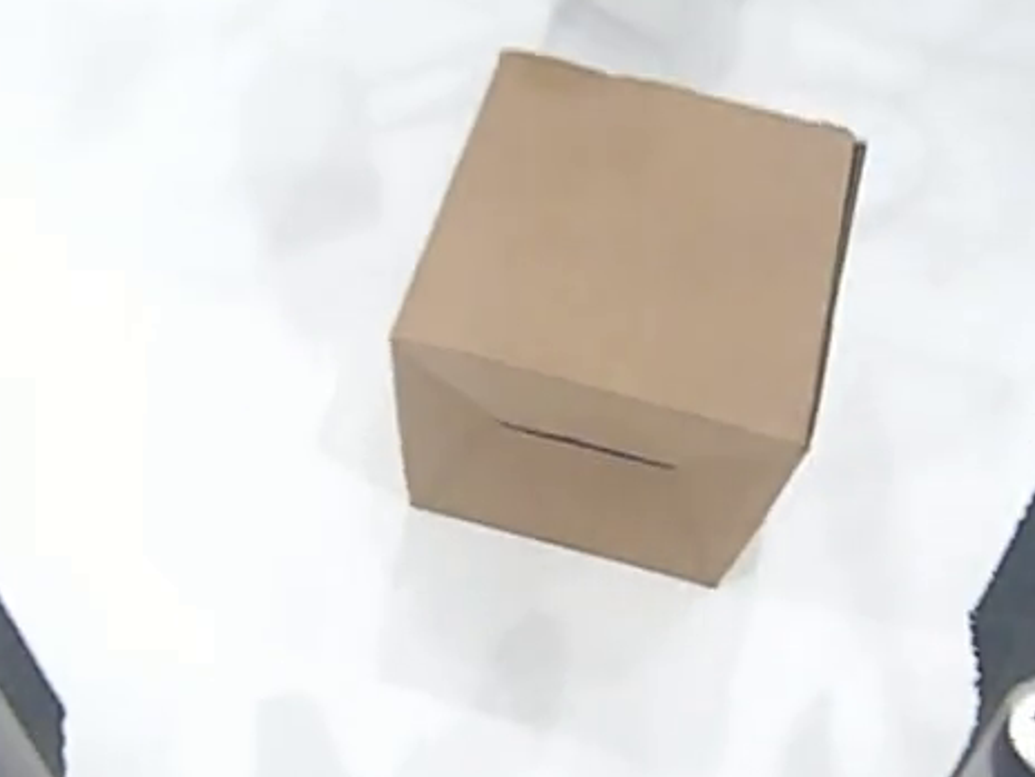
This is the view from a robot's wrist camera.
Operator: Check whether the cardboard at 625,282 measures more than 20 centimetres from side to side. (Y/N)
Robot: N
Operator: Compute the depth of the cardboard at 625,282 in camera coordinates.
Robot: 21.1 centimetres
